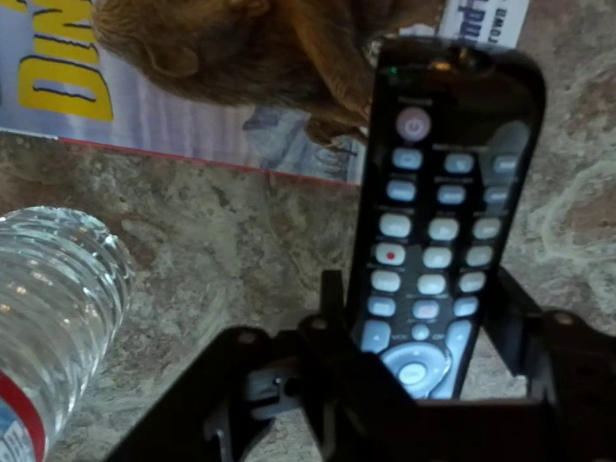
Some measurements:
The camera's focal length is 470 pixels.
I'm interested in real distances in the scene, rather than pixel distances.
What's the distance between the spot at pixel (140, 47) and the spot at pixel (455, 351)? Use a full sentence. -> A string stretched from the spot at pixel (140, 47) to the spot at pixel (455, 351) would measure 16.0 centimetres.
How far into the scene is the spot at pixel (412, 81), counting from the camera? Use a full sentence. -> The photo places the spot at pixel (412, 81) at a depth of 12.6 centimetres.
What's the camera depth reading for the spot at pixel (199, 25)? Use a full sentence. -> The spot at pixel (199, 25) lies at roughly 17.7 centimetres from the camera.
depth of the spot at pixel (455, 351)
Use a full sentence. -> Looking through the camera, the spot at pixel (455, 351) is about 16.2 centimetres away.
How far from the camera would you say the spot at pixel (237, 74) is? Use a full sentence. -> From the lens, the spot at pixel (237, 74) is about 18.4 centimetres away.
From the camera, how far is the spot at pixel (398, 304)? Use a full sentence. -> The camera sees the spot at pixel (398, 304) at a depth of 15.1 centimetres.
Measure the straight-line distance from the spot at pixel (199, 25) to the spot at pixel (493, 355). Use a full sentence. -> The straight-line distance between the spot at pixel (199, 25) and the spot at pixel (493, 355) is 21.2 centimetres.
